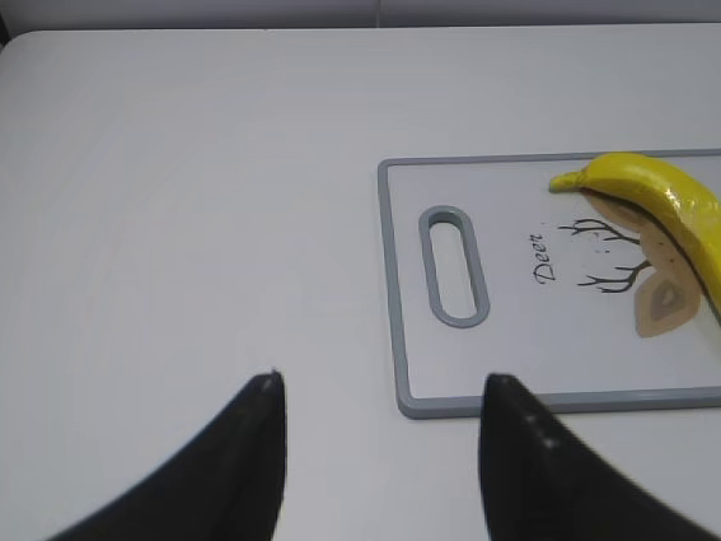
What distance separates the spot at pixel [445, 316] from the spot at pixel [585, 383]? Give it in millimetres. No need to be exact. Digits only.
94

What distance separates the spot at pixel [279, 64] from the spot at pixel [392, 189]? Give it in millimetres. No need to be exact. Digits only.
216

What distance separates the spot at pixel [78, 502] from the spot at pixel [675, 152]? Give it in millimetres. No need to be exact. Digits only.
496

Tell me: the spot at pixel [675, 152] or the spot at pixel [78, 502], which is nearer the camera?
spot at pixel [78, 502]

How far is the spot at pixel [585, 383] from where the picture was taken? Give it in millimetres. No need to be exact. Digits only.
381

